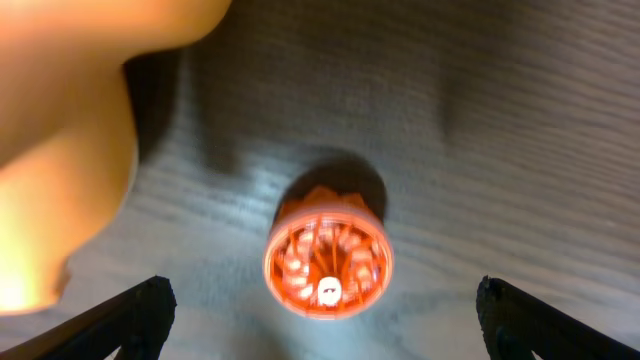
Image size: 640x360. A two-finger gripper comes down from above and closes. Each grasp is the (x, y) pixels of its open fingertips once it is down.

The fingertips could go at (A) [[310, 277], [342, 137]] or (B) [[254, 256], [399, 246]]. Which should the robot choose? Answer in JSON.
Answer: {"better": "B", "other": "finger_hits_object"}

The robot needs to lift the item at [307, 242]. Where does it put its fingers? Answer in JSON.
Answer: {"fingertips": [[244, 248], [408, 237]]}

